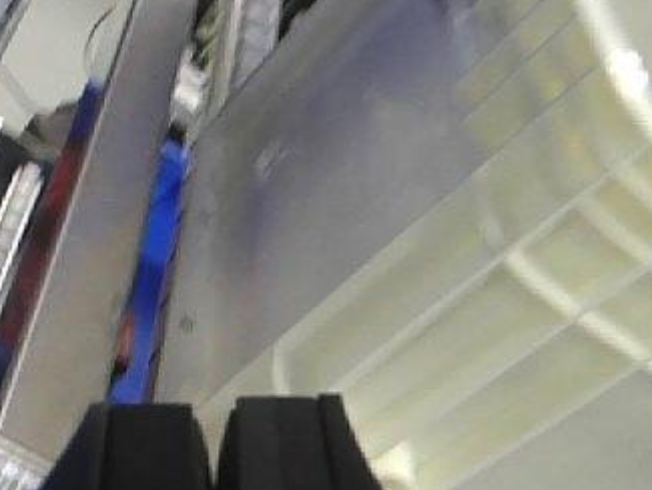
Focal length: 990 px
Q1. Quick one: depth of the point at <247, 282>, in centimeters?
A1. approximately 39.3 cm

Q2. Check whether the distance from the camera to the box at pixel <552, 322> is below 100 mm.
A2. no

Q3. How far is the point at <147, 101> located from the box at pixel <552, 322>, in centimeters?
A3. approximately 27.6 cm

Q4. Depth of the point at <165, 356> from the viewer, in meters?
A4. approximately 0.407 m

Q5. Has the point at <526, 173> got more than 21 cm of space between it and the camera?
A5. yes

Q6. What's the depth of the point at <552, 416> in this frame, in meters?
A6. approximately 0.304 m

